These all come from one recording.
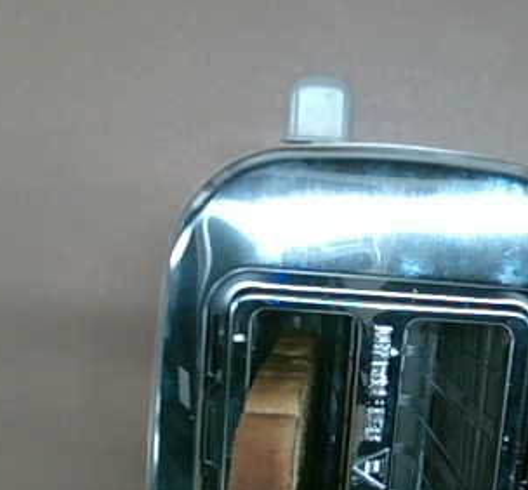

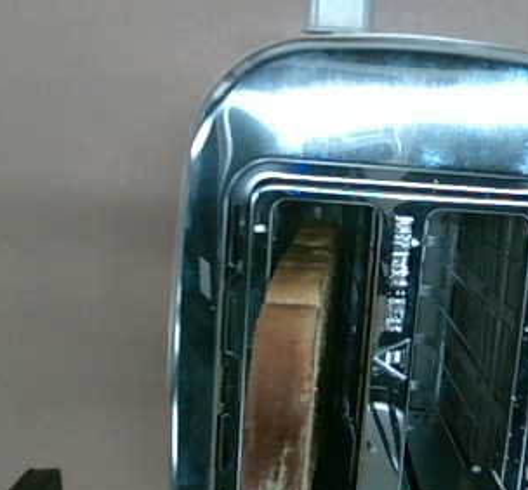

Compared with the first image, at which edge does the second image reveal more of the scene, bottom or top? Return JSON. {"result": "bottom"}
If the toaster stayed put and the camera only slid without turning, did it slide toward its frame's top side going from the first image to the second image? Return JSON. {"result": "no"}
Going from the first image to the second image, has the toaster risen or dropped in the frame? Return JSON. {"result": "risen"}
